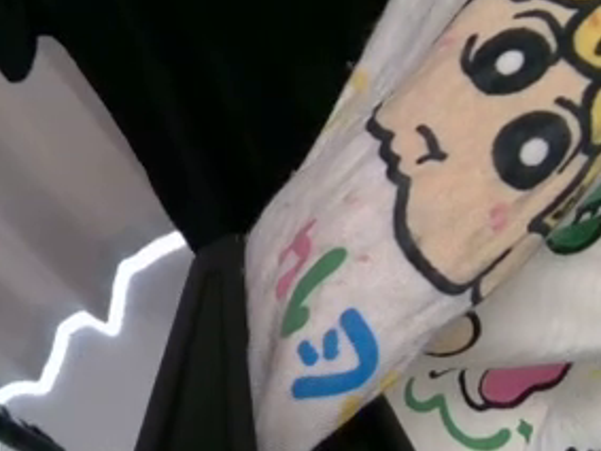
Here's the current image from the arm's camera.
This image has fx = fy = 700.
Question: Give me the range from the camera to the surface at 37,332. [inches]
Answer: ~50.0 inches.

Question: The surface at 22,111 is how far from the surface at 32,147? [inches]
Answer: ~2.6 inches.

Question: distance from camera to the surface at 107,3? [inches]
Answer: ~24.9 inches.

Question: How far is the surface at 107,3 from the surface at 86,226? [inches]
Answer: ~27.5 inches.

Question: How far would I have to move to get from the surface at 86,156 to the surface at 122,394 in a straight line? [inches]
Answer: ~17.8 inches.

